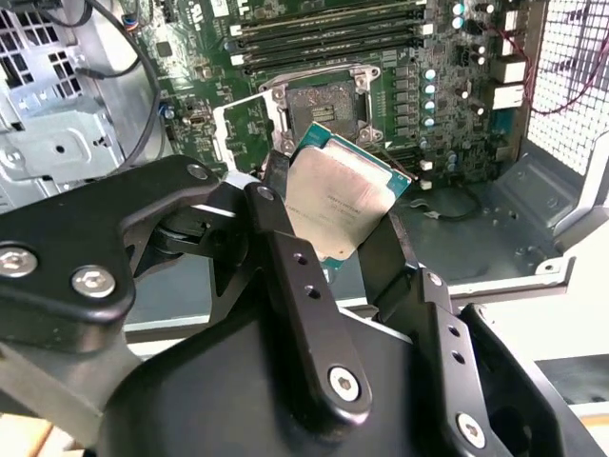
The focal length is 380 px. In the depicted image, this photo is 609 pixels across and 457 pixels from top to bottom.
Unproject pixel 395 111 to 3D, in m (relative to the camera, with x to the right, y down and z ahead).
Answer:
(0.082, -0.101, 0.333)

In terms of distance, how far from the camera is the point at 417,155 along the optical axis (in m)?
0.352

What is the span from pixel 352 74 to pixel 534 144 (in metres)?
0.156

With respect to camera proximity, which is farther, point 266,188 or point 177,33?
point 177,33

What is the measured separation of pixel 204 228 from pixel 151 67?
26.5 cm

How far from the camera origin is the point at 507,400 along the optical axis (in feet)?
0.307

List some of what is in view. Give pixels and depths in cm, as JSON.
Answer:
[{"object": "motherboard socket", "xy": [324, 107], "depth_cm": 32.9}, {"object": "cpu", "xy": [338, 200], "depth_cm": 14.5}]

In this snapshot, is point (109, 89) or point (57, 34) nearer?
point (57, 34)

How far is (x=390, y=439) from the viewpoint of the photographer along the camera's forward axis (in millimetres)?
65

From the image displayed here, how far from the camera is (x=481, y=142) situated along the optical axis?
34.8 centimetres

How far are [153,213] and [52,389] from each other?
0.039m

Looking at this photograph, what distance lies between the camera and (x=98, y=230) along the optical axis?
0.231 ft

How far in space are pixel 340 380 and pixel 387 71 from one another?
0.995 ft

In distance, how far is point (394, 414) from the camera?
70 millimetres

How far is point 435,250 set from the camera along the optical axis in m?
0.298

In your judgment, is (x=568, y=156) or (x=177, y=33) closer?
(x=568, y=156)

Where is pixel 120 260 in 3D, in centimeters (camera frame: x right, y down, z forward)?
(-3.3, 0.6, 6.7)

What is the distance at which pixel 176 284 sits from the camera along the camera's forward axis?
0.306 meters
